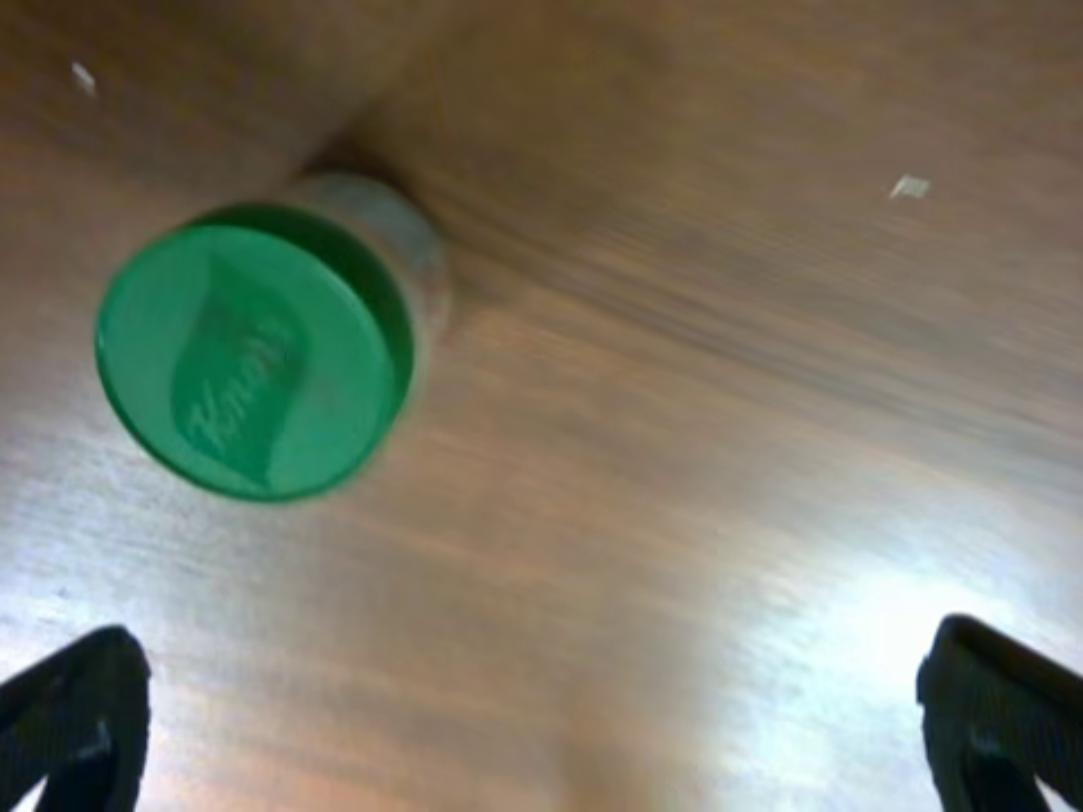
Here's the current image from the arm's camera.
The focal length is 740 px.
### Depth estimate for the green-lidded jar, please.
The camera is 0.156 m from the green-lidded jar.

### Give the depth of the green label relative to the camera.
Estimated at 0.160 m.

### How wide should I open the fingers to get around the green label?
I'd estimate 0.025 m.

